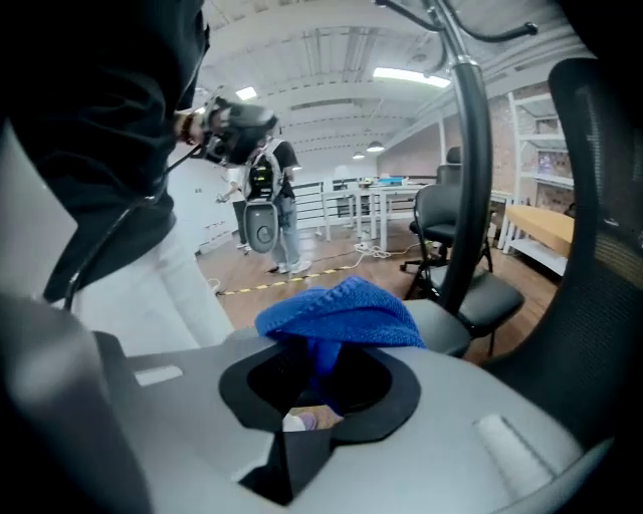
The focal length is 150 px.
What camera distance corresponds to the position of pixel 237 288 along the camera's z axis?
1.45 m

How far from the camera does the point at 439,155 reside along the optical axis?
8.154 feet

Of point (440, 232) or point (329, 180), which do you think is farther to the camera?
point (329, 180)

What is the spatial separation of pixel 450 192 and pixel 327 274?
1224 millimetres

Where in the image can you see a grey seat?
(483, 295)

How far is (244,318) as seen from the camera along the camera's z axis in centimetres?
105.6

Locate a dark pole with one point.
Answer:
(467, 173)

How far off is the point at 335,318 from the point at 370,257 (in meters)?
1.71

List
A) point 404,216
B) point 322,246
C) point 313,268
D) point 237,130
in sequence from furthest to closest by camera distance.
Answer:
point 404,216, point 322,246, point 313,268, point 237,130

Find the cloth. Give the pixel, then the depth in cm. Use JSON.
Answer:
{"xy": [341, 306], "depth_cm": 8.6}

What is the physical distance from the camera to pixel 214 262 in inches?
87.20

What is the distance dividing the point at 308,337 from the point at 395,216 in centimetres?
351.4

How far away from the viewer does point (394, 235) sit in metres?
2.26

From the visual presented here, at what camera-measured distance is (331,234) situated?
2.70m

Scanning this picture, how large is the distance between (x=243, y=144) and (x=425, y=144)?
4.40 m

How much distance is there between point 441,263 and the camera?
108.7 cm

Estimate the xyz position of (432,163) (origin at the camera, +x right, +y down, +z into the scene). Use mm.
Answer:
(2506, -2120, 2759)

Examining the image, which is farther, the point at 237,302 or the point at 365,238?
the point at 365,238

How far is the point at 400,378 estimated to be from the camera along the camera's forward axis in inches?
1.89

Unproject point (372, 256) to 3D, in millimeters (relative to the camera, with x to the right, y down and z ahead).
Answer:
(562, 25, 1735)
